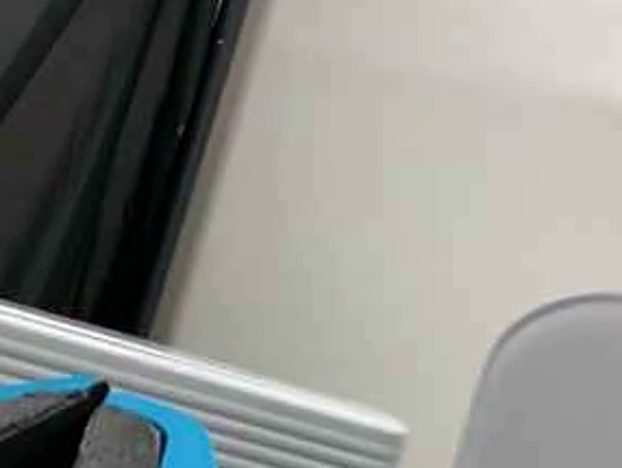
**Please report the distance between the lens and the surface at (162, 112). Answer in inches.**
47.1 in

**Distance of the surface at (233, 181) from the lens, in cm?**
117.1 cm

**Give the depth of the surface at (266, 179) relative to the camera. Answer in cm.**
115.2 cm

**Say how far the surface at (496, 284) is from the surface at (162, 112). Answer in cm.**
45.6 cm

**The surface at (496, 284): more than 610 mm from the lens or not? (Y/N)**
Y

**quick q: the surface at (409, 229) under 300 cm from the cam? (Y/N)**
Y

